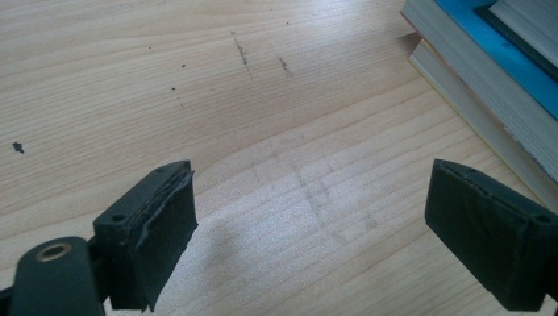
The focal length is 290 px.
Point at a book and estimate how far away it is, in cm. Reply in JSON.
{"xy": [425, 59], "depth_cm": 16.2}
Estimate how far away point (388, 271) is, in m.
0.12
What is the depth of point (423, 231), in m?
0.13
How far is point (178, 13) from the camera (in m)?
0.19
